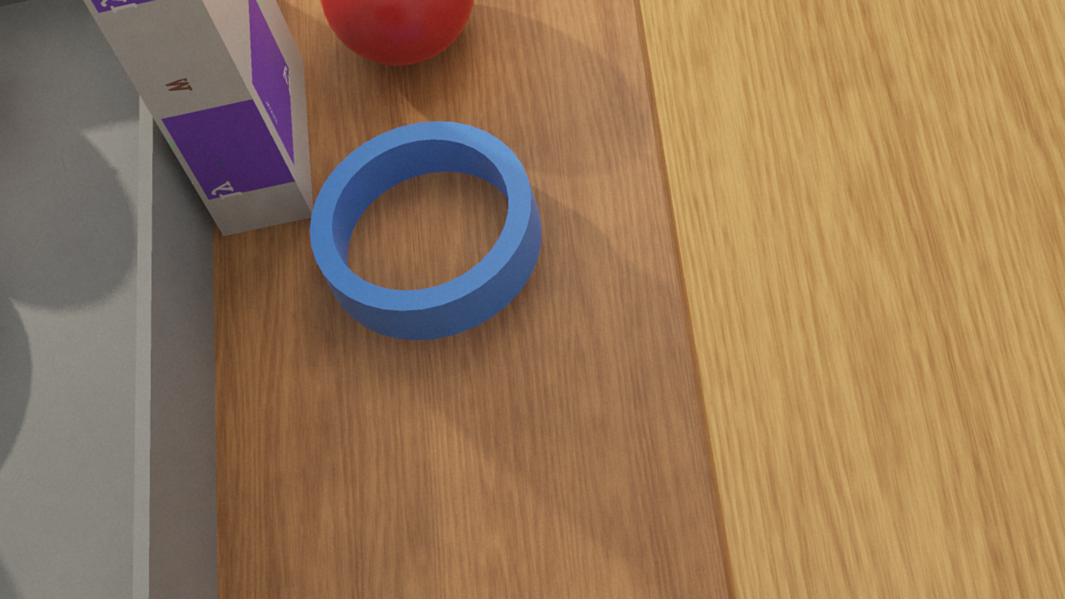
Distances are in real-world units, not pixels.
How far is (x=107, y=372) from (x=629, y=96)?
0.255 meters

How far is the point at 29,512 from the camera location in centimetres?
77.3

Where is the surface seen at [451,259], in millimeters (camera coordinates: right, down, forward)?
(-35, -17, 803)

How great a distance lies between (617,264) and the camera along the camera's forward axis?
0.785 metres

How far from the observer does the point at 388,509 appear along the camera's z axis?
0.746 m

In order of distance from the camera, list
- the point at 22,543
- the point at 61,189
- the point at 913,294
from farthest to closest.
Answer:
the point at 913,294 → the point at 61,189 → the point at 22,543

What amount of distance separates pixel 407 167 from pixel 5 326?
189 mm

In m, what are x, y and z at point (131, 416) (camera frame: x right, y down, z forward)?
(-0.167, 0.049, 0.788)

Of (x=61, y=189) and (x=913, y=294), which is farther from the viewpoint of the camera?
(x=913, y=294)

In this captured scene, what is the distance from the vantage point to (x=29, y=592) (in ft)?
2.472

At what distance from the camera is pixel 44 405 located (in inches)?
31.48

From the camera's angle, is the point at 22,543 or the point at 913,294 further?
the point at 913,294

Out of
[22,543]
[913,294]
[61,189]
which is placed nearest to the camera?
[22,543]

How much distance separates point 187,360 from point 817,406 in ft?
2.541

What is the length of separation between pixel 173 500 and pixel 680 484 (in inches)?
7.59

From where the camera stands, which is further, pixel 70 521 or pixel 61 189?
pixel 61 189

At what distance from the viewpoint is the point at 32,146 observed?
878 mm

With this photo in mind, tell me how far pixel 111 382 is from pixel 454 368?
5.87 inches

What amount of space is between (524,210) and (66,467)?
0.218 metres

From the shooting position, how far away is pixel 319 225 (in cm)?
79.5

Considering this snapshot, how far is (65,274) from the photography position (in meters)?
0.834

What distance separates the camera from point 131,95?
0.883 metres

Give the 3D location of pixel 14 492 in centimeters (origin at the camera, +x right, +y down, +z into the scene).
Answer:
(-21.4, 8.0, 78.0)
